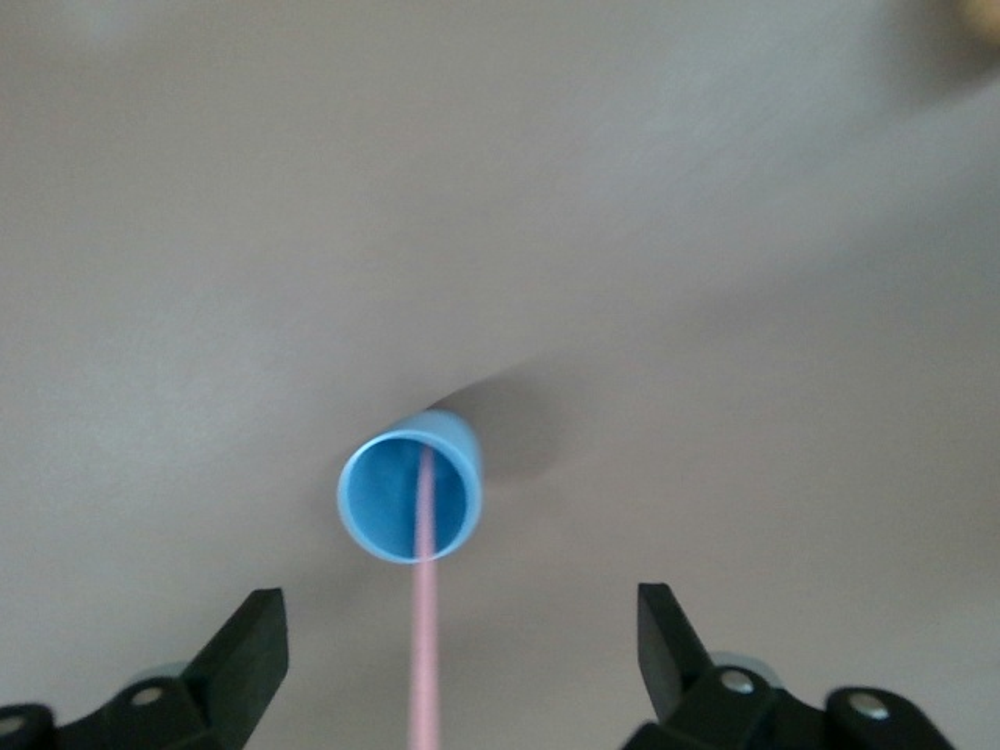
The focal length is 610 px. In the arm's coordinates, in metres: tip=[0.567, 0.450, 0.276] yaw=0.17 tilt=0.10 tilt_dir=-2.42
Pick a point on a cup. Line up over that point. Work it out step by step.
Cup: at (410, 503)
Spot straight below the gripper: (518, 395)
Error right in the image ≈ -0.074 m
Error up in the image ≈ -0.070 m
Image right, in the arm's axes = (cos(yaw), sin(yaw)) = (cos(0.17), sin(0.17)) = (0.986, 0.169)
Image up, in the arm's axes = (-sin(yaw), cos(yaw)) = (-0.169, 0.986)
Move = error right × image right + error up × image up = -0.074 × (0.986, 0.169) + (-0.070) × (-0.169, 0.986) = (-0.061, -0.082) m
Target = tip + move = (0.567, 0.450) + (-0.061, -0.082) = (0.506, 0.368) m
Length of the move = √((-0.061)² + (-0.082)²) = 0.102 m
Lined up before the move (within 0.02 m)? 0.102 ≥ 0.02, so no
